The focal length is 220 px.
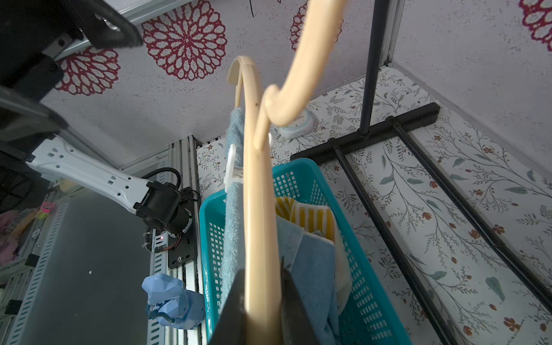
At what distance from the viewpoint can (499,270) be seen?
1.281 feet

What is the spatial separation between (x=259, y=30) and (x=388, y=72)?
437 millimetres

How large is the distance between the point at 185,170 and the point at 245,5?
0.468 meters

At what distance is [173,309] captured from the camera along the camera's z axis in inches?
14.31

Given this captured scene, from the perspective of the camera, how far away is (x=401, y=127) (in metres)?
0.544

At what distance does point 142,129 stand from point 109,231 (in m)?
0.305

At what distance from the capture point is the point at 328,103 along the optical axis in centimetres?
69.5

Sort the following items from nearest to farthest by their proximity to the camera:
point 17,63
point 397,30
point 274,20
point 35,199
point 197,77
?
point 17,63 → point 35,199 → point 274,20 → point 197,77 → point 397,30

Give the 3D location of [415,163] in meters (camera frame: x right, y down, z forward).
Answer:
(0.325, -0.022, 0.523)

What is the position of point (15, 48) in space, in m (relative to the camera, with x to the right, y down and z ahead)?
(-0.196, -0.086, 0.147)

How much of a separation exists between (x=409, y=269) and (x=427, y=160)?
0.235m

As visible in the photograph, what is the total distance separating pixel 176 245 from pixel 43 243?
496mm

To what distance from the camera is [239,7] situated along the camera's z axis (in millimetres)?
527

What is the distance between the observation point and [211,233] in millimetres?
439

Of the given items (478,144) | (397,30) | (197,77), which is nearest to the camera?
(478,144)

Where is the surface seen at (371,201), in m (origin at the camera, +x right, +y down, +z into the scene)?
(0.197, 0.055, 0.464)

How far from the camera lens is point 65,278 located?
0.559 metres

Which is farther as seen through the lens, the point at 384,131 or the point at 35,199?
the point at 384,131

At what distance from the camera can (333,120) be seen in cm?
65.0

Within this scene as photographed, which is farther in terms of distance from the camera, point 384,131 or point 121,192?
point 384,131

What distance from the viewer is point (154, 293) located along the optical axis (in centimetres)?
25.7

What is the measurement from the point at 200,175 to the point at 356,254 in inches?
18.77
